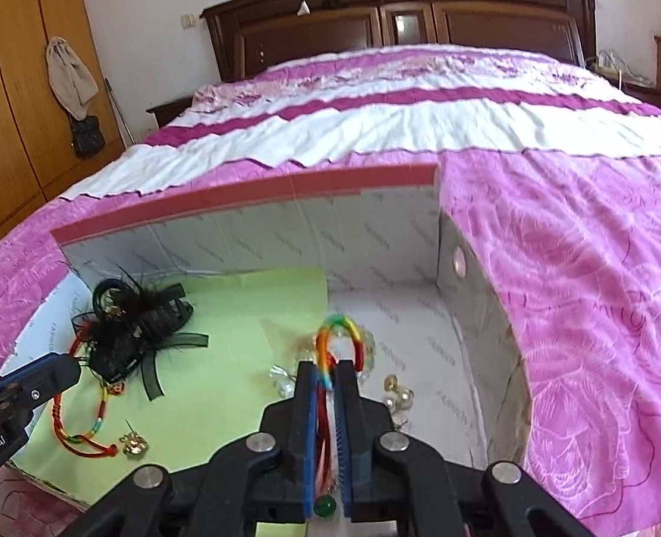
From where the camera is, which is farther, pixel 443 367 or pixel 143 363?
pixel 143 363

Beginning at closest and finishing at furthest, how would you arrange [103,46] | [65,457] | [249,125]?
[65,457]
[249,125]
[103,46]

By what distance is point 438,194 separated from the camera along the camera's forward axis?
18.0 cm

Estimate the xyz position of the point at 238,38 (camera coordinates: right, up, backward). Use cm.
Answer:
(-46.5, 118.7, -156.3)

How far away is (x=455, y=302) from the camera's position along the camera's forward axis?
0.194 m

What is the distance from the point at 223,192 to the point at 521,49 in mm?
1772

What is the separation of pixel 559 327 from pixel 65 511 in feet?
0.940

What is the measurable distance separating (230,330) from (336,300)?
2.73 inches

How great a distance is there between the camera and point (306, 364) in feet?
0.376

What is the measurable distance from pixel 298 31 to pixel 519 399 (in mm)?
1853

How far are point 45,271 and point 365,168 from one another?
0.388 meters

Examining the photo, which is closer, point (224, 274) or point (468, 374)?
point (468, 374)

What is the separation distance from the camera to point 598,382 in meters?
0.136

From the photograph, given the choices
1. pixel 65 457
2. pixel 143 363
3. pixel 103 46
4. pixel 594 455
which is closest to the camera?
pixel 594 455

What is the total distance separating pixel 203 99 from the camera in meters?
1.216

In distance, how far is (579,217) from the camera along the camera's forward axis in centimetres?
25.4

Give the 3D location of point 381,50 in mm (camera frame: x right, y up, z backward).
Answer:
(209, 872, -1262)

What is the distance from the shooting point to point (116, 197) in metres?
0.502

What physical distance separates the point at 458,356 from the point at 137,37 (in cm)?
241.3

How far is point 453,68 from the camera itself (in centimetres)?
94.3

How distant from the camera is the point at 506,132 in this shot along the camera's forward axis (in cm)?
45.5

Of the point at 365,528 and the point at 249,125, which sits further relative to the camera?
the point at 249,125

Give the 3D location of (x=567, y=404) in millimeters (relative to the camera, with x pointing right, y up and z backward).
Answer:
(111, -62, -135)
